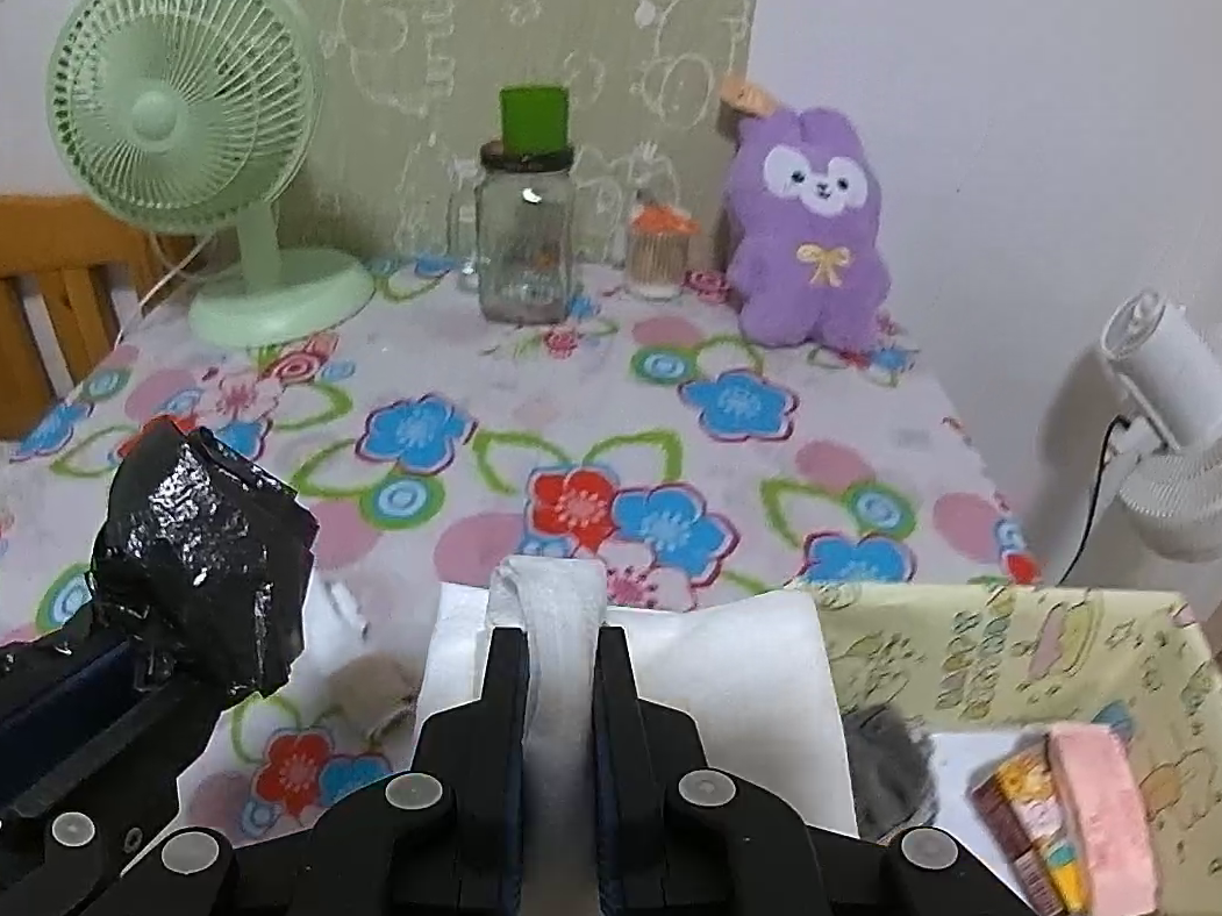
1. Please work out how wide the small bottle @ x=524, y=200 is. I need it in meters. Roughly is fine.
About 0.07 m
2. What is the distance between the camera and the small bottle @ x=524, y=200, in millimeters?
About 502 mm
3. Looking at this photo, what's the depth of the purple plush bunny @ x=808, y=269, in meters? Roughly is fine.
About 0.51 m
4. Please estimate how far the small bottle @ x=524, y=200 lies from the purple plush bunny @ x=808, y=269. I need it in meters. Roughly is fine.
About 0.22 m
